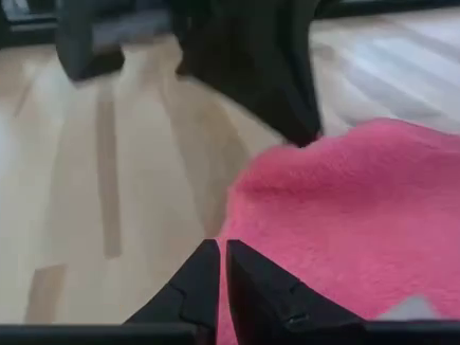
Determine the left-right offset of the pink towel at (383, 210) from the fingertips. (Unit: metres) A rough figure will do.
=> Right: 0.09 m.
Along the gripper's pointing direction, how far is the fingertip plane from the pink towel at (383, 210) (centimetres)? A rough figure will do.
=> 7 cm.
